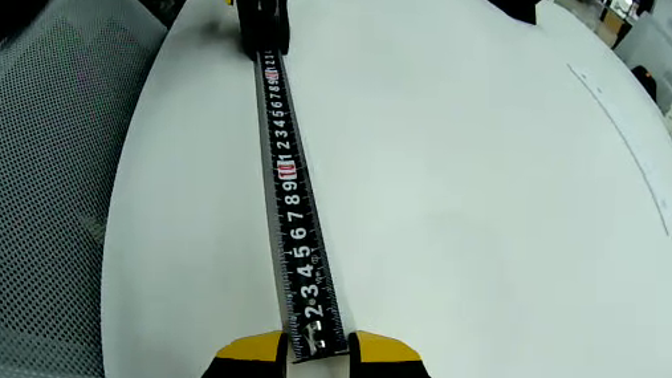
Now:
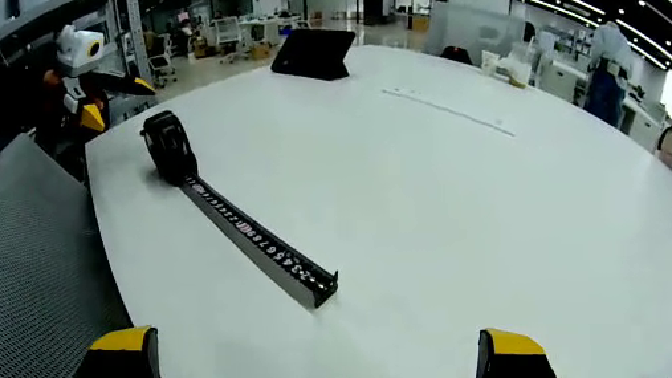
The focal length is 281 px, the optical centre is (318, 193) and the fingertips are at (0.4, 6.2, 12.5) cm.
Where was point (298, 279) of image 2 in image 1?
[296, 293]
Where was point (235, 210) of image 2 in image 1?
[293, 132]
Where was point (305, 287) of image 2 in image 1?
[296, 313]
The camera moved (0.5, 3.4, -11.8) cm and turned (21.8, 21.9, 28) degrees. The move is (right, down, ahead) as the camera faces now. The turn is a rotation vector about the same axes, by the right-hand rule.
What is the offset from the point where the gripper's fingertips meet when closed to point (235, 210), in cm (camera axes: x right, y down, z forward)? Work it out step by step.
Same point in image 1: (293, 132)
Lens distortion: small
Corrected for the turn = (293, 132) rotated by (-21.8, -21.9, -28) degrees = (176, 287)
Parallax in y = 287 - 210 = 77 px
Pixels from centre = 287 - 193 = 94 px
Depth = (focal length × move down - pixels from centre × move ahead) / parallax = (281 × 3.4 - 94 × (-11.8)) / 77 = (955.4 - (-1109.2)) / 77 = 2064.6 / 77 = 26.8 cm
Right of the camera ≈ -8.2 cm
Down from the camera ≈ 1.7 cm
From the fingertips = (right, down, depth) - fingertips = (-8.2, 1.7, 26.8) - (0.4, 6.2, 12.5) = (-8.6, -4.5, 14.3) cm
Between the fingers? no
